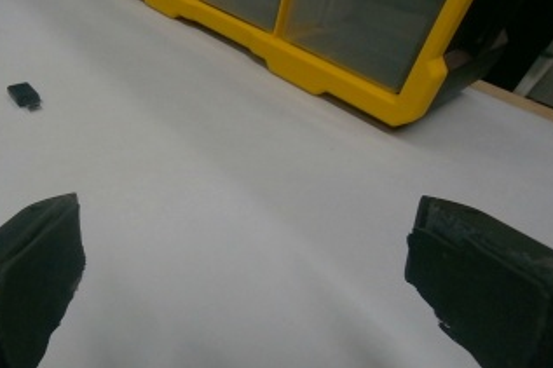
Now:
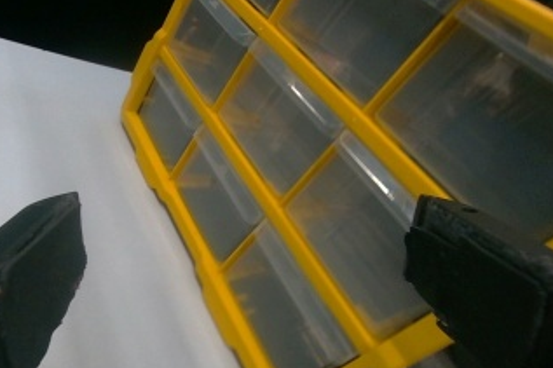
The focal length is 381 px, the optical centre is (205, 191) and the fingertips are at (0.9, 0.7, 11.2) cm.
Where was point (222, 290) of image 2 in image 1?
[285, 47]
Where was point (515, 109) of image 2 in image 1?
out of view
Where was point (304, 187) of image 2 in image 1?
out of view
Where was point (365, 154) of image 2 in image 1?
out of view
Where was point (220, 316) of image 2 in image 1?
[295, 72]
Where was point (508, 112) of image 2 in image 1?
out of view
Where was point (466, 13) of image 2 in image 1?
out of view
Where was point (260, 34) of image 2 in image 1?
out of view
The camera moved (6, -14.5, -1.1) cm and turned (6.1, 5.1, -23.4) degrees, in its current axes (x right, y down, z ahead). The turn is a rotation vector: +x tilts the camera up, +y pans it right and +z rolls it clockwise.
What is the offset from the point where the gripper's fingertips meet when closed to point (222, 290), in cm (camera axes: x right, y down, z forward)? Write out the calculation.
Match in image 1: (285, 47)
Lens distortion: small
Without the rotation = (285, 47) rotated by (-6.1, -5.1, 23.4) degrees = (289, 127)
Shift in y = 127 - 290 = -163 px
Pixels from centre = 127 - 191 = -64 px
Depth = (focal length × move down - pixels from centre × move ahead) / shift = (381 × (-14.5) - (-64) × (-1.1)) / (-163) = (-5524.5 - 70.4) / (-163) = -5594.9 / (-163) = 34.3 cm
Right of the camera = (x - centre x) × depth / focal length = (222 - 205) × 34.3 / 381 = 1.5 cm
Down from the camera = (y - centre y) × depth / focal length = (290 - 191) × 34.3 / 381 = 8.9 cm
Offset = (right, down, depth) - fingertips = (1.5, 8.9, 34.3) - (0.9, 0.7, 11.2) = (0.6, 8.2, 23.1) cm
Between the fingers? no
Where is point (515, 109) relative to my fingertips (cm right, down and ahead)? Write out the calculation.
Match in image 1: out of view, so can't triangulate
Depth ≈ 19.5 cm
Right of the camera ≈ 16.1 cm
Down from the camera ≈ -4.3 cm
Offset = (right, down, depth) - fingertips = (16.1, -4.3, 19.5) - (0.9, 0.7, 11.2) = (15.2, -5.0, 8.3) cm
Between the fingers? no
